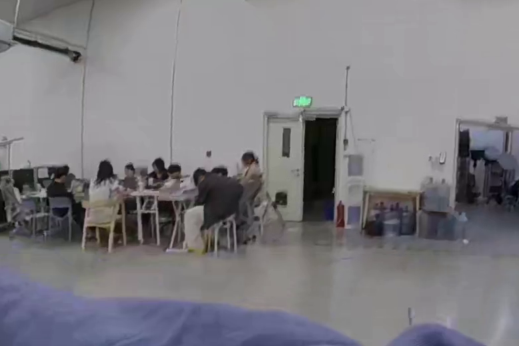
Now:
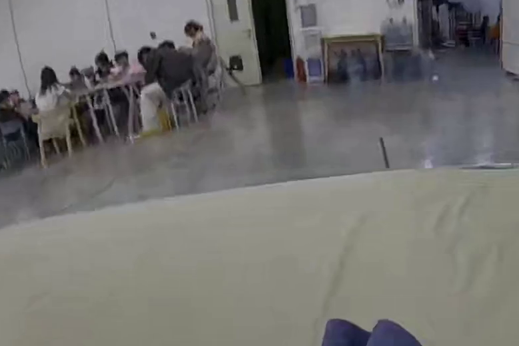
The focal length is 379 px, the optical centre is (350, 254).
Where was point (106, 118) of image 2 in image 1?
[151, 224]
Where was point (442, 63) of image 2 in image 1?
[474, 224]
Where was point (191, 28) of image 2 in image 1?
[247, 158]
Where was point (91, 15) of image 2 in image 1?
[156, 115]
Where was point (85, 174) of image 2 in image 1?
[121, 272]
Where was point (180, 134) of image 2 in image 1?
[217, 259]
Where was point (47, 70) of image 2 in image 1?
[106, 163]
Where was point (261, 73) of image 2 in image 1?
[303, 212]
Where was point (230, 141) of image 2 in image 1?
[263, 280]
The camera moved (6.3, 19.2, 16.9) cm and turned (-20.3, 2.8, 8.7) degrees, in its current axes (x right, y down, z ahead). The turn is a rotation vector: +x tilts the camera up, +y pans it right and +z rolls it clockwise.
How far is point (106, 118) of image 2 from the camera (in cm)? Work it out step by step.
Same point in image 1: (151, 224)
Lens distortion: too large to triangulate
Depth ≈ 449.6 cm
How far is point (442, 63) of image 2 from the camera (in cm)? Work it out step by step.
Same point in image 1: (474, 224)
Lens distortion: too large to triangulate
Depth ≈ 660.6 cm
